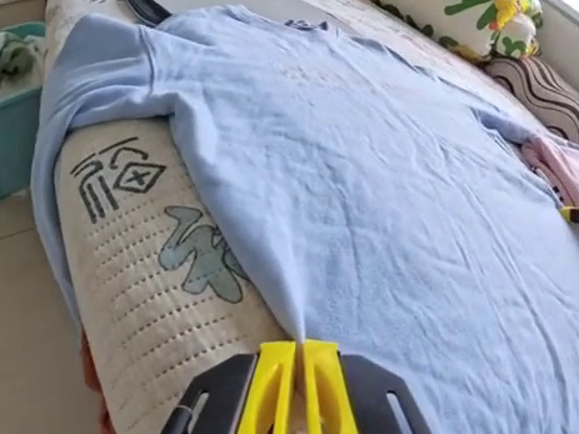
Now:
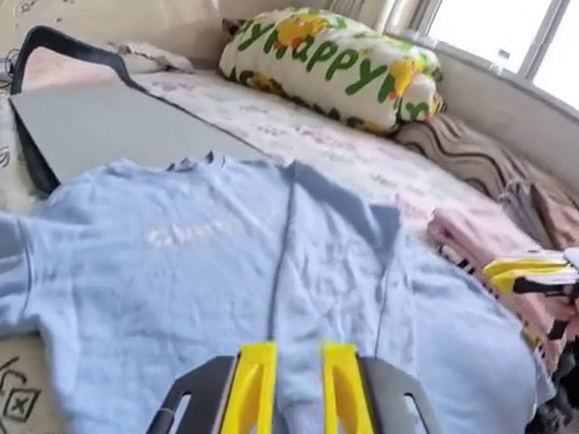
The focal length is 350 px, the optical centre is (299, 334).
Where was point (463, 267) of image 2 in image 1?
[555, 192]
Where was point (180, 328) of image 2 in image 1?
[324, 141]
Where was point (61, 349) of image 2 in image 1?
[201, 125]
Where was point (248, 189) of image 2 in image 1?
[364, 60]
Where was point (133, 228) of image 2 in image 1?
[260, 58]
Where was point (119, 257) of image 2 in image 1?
[251, 75]
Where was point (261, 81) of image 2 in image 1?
out of view
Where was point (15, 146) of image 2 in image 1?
out of view
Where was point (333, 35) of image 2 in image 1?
out of view
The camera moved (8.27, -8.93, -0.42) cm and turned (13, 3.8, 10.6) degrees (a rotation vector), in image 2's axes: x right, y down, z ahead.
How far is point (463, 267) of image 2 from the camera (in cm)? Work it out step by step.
In image 1: (555, 192)
Lens distortion: too large to triangulate
Depth by eye ≈ 60.6 cm
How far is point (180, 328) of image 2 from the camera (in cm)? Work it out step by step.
In image 1: (324, 141)
Lens distortion: too large to triangulate
Depth by eye ≈ 29.7 cm
